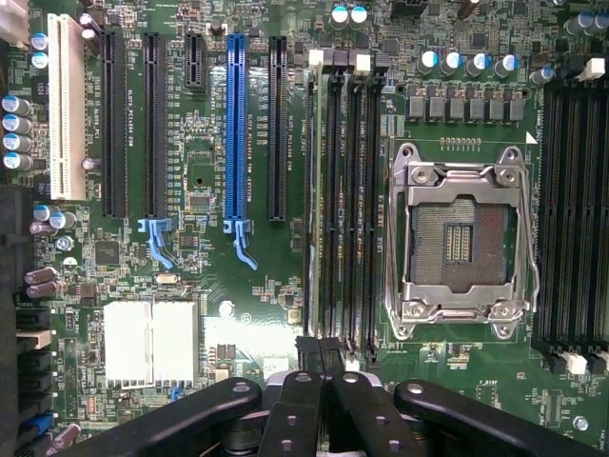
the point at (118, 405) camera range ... 19.6cm
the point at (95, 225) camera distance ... 19.1cm
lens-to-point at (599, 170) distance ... 19.6cm
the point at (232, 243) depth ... 19.4cm
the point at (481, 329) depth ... 20.1cm
